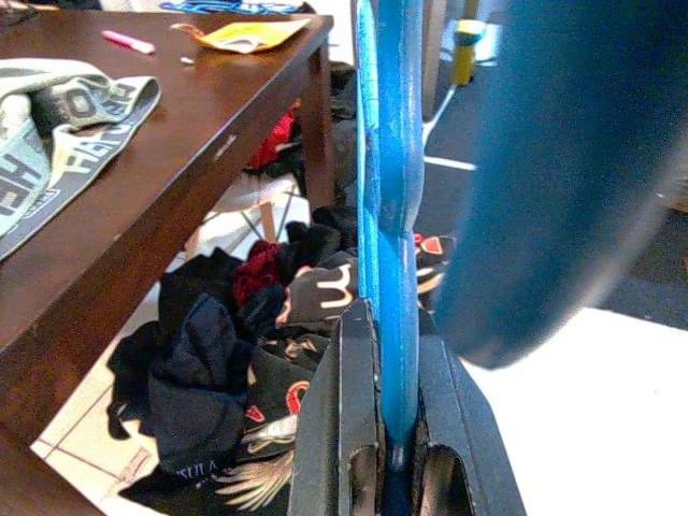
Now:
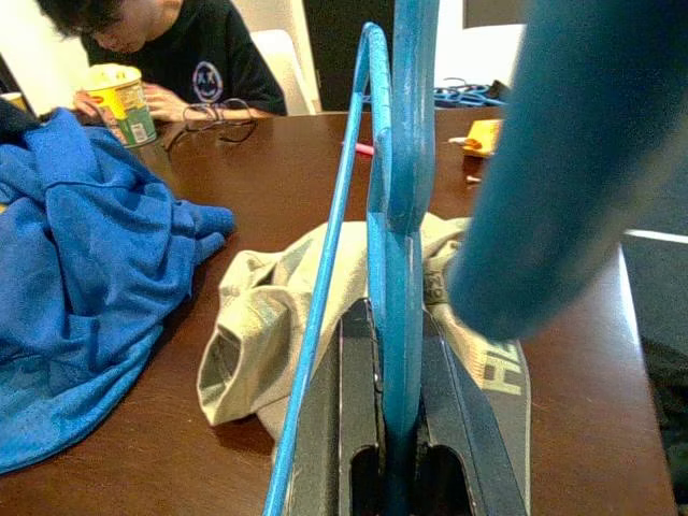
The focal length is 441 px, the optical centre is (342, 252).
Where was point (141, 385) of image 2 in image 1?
out of view
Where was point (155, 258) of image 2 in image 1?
out of view
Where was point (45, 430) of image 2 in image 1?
out of view
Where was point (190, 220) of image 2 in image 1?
out of view
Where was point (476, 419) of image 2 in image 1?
on the gripper
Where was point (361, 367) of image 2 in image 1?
on the gripper
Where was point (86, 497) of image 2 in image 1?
out of view
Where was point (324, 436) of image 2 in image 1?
on the gripper
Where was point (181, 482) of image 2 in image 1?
out of view
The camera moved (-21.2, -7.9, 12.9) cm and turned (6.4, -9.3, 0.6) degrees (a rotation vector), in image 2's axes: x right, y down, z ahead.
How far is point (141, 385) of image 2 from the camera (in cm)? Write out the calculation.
Match in image 1: out of view, so can't triangulate
Depth by eye ≈ 27.7 cm
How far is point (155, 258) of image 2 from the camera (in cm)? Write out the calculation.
Match in image 1: out of view, so can't triangulate
Depth by eye ≈ 32.0 cm
